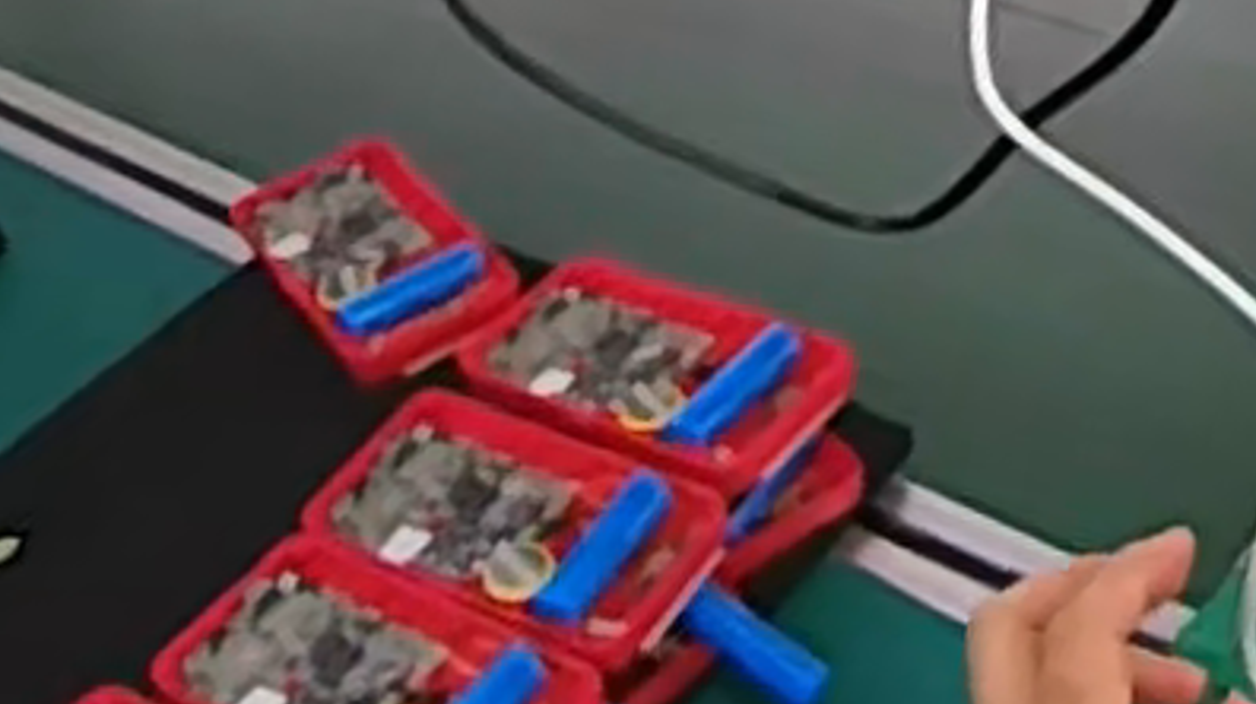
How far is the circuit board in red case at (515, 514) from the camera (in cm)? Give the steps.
Opposite edges: (367, 437), (695, 598)
Real size ≈ 10.6 cm
Size in the image = √((695 - 367)² + (598 - 437)²) = 365 px
Focal length ≈ 2240 px
Distance = focal length × real size / size in the image = 2240 × 10.6 / 365 = 65.1 cm
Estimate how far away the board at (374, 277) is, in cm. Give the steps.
Opposite edges: (274, 177), (443, 362)
Real size ≈ 8.6 cm
Size in the image = √((443 - 274)² + (362 - 177)²) = 251 px
Distance = focal length × real size / size in the image = 2240 × 8.6 / 251 = 76.7 cm
